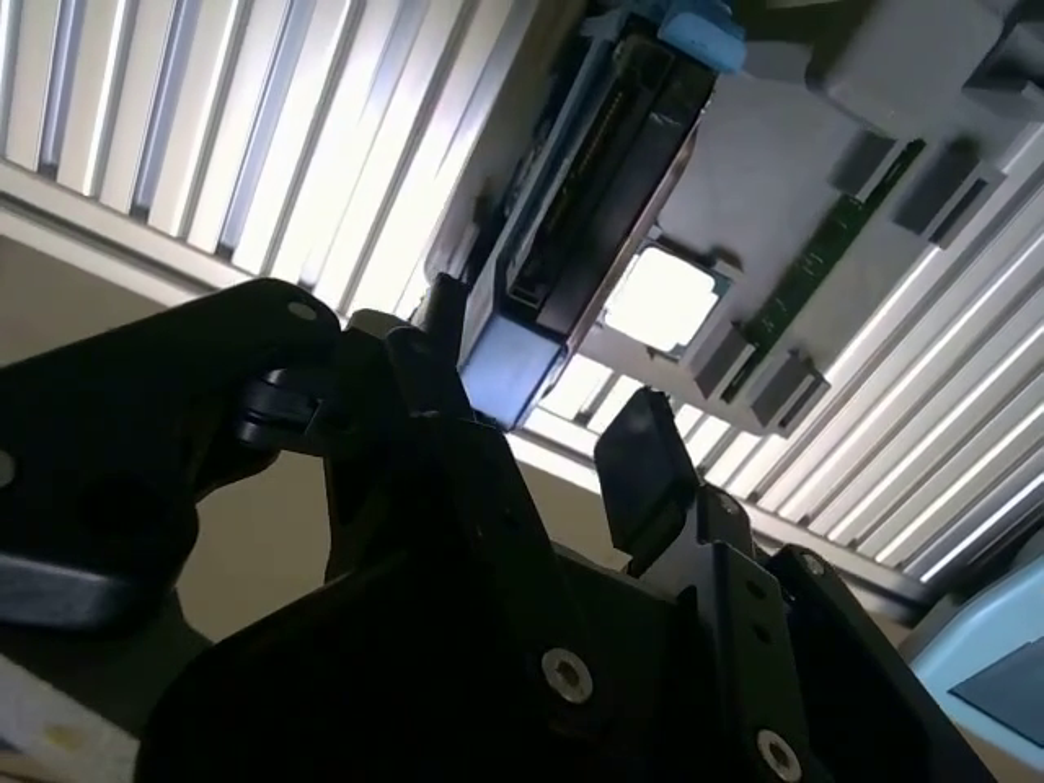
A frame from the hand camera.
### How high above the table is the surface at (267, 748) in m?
0.264

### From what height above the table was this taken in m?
0.295

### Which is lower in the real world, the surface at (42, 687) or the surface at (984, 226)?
surface at (984, 226)

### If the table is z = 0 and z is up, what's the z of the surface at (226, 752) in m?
0.265

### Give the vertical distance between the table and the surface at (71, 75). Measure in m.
0.000

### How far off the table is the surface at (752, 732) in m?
0.255

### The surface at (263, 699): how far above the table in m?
0.259

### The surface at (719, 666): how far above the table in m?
0.246

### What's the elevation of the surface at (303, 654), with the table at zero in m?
0.254

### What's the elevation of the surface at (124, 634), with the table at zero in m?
0.255

